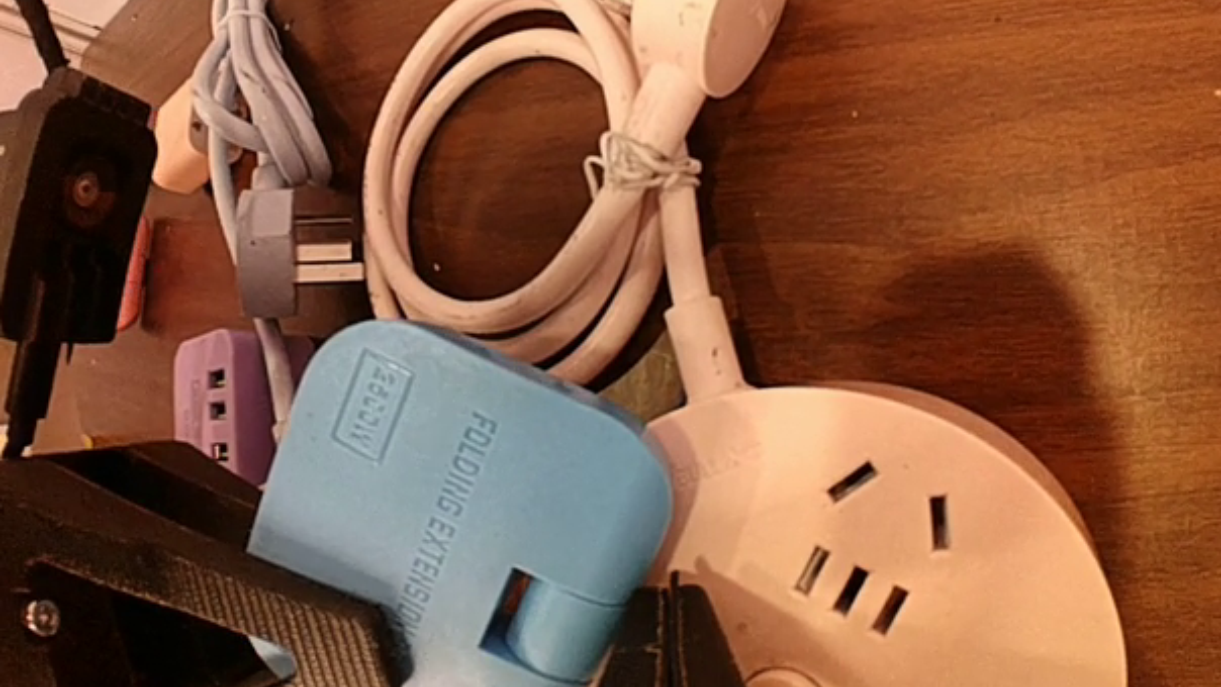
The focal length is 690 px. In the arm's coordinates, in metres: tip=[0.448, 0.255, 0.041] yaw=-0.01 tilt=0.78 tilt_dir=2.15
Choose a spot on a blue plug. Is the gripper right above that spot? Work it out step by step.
Blue plug: at (455, 510)
Where the gripper would land: (753, 569)
Offset right in the picture ≈ -0.018 m
Offset up in the picture ≈ 0.019 m
Picture right, in the arm's axes = (cos(yaw), sin(yaw)) = (cos(-0.01), sin(-0.01)) = (1.000, -0.010)
Picture up, in the arm's axes = (-sin(yaw), cos(yaw)) = (0.010, 1.000)
Move = offset right × picture right + offset up × picture up = -0.018 × (1.000, -0.010) + 0.019 × (0.010, 1.000) = (-0.018, 0.019) m
New position = tip + move = (0.448, 0.255) + (-0.018, 0.019) = (0.430, 0.274) m
Distance to move = √((-0.018)² + 0.019²) = 0.026 m
Lined up (within 0.02 m)? 0.026 ≥ 0.02, so no
